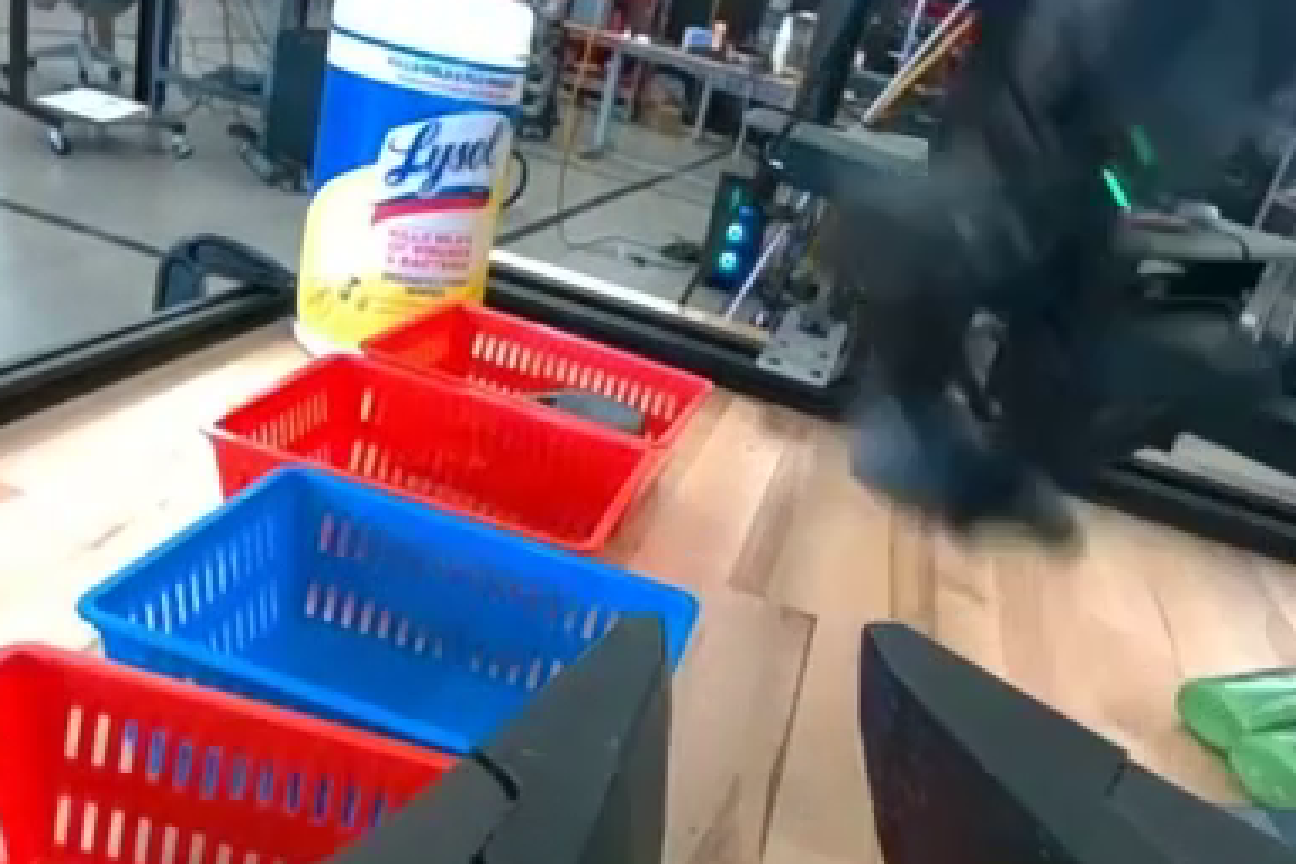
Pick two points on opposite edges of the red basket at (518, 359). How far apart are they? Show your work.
Physical size ≈ 15.4 cm
Opposite edges: (403, 324), (689, 416)
Size in the image = √((689 − 403)² + (416 − 324)²) = 300 px
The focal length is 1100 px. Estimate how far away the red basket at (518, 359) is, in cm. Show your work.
Distance = focal length × physical size / size in the image = 1100 × 15.4 / 300 = 56.5 cm
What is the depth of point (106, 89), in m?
3.783
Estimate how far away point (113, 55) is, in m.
3.828
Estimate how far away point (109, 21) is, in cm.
380.7
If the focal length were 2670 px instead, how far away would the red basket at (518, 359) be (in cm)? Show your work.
Distance = focal length × physical size / size in the image = 2670 × 15.4 / 300 = 137.1 cm
